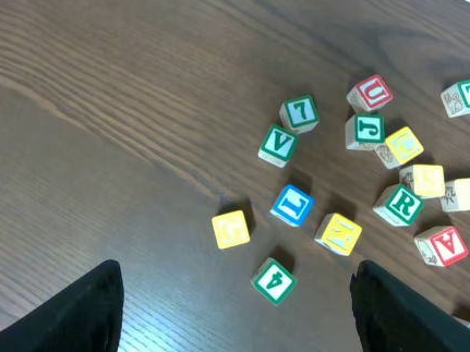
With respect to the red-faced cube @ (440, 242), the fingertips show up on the left side of the frame.
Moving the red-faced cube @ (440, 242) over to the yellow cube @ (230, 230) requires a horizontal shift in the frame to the left.
